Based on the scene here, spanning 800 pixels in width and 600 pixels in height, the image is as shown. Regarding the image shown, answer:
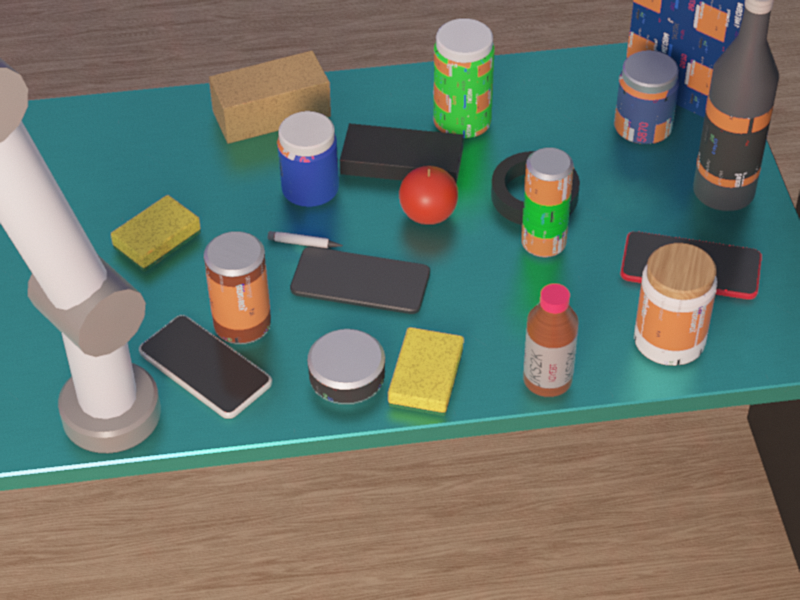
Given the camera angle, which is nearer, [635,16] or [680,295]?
[680,295]

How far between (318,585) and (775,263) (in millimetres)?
1069

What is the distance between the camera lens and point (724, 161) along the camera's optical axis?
202.0 centimetres

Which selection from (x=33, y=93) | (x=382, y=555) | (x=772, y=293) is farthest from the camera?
(x=33, y=93)

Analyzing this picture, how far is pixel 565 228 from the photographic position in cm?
200.5

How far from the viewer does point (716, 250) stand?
2.022 meters

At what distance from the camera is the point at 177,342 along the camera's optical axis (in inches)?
76.19

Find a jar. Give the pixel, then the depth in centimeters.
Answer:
(308, 159), 202.4 centimeters

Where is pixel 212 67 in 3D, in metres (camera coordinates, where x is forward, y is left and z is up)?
(3.616, 0.396, 0.491)

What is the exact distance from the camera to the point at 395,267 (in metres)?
2.009

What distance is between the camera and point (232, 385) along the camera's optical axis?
1.893m

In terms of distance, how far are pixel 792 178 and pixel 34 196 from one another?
214.2 cm

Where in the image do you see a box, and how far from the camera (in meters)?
[268, 95], 2.135 meters

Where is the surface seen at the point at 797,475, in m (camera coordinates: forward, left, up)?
(2.730, -0.633, -0.280)

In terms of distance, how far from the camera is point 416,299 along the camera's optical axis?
1.975m

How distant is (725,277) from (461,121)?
0.388m

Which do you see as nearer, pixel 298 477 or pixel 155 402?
pixel 155 402

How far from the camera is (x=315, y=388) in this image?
1887 mm

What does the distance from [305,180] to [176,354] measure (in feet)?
0.905
